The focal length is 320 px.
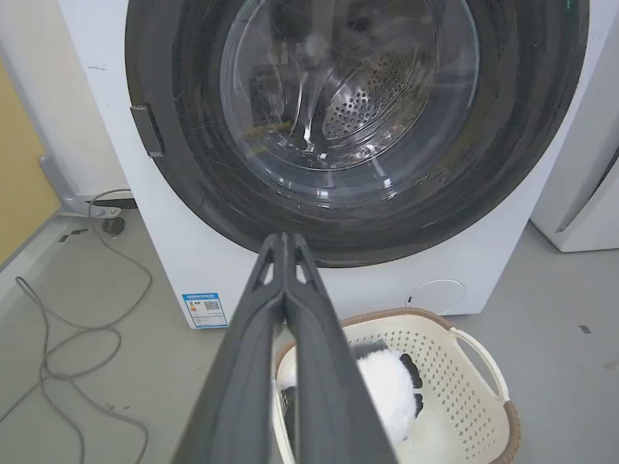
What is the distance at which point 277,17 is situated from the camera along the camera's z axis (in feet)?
1.11

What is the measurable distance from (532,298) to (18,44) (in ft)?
4.63

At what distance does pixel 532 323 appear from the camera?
2.225ft

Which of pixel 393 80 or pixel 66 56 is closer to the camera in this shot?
pixel 393 80

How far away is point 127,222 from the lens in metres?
1.02

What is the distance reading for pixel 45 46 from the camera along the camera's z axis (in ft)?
2.41

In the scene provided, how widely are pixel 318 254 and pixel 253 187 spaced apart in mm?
137

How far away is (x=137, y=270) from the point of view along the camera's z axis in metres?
0.84

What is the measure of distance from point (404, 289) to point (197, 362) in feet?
1.42

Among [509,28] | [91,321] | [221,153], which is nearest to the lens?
[509,28]

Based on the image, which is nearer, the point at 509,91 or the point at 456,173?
the point at 509,91

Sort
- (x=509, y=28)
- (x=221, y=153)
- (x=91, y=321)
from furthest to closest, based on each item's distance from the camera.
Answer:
(x=91, y=321) → (x=221, y=153) → (x=509, y=28)

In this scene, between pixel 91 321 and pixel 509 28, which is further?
pixel 91 321

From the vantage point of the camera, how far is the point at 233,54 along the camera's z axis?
352 mm

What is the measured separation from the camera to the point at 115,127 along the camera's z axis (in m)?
0.38

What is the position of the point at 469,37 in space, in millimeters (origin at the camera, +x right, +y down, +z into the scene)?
(181, -221, 351)

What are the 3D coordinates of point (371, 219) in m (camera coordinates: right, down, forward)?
(0.086, -0.018, 0.452)

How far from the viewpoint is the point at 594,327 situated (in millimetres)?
663

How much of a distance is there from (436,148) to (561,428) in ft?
1.66

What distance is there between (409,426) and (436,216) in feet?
1.02

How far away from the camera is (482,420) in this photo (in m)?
0.44

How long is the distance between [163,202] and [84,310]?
0.51 meters

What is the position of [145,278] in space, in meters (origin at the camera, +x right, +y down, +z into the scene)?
(-0.441, 0.124, 0.817)
